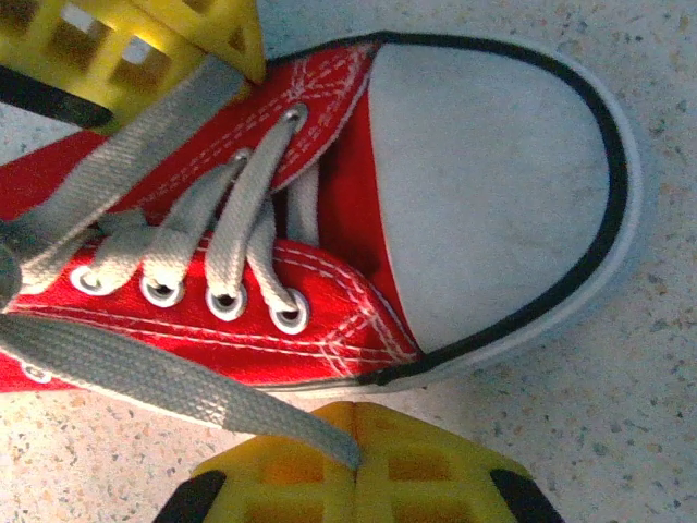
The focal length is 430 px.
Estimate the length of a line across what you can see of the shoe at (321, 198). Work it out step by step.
Physical size ~ 8.1 cm
Edge pixels: (315, 48), (330, 393)
Size in the image = sqrt((330 - 315)**2 + (393 - 48)**2) = 345 px
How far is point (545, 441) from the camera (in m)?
0.12
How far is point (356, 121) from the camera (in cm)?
9.0
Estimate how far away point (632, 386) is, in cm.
11.0
